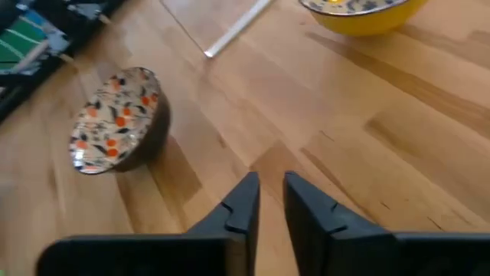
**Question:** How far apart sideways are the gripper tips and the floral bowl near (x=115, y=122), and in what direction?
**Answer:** 6.8 inches to the left

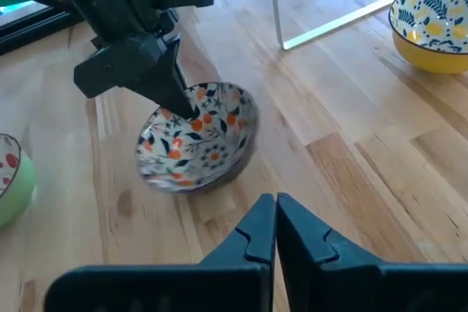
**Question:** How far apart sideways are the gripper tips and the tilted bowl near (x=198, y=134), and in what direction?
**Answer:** 2.5 inches to the left

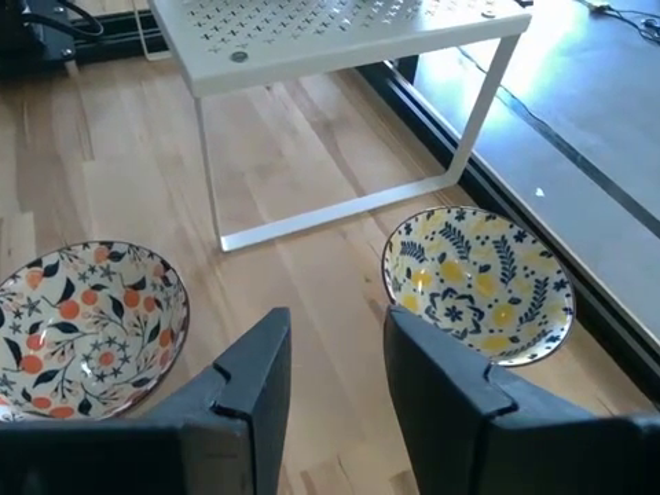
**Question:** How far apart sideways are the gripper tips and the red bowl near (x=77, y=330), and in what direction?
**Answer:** 6.2 inches to the left

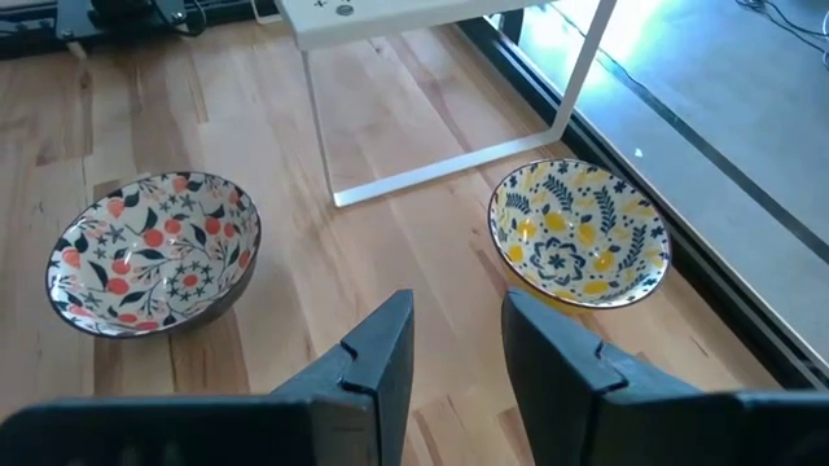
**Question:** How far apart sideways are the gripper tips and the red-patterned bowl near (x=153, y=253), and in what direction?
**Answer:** 7.9 inches to the left

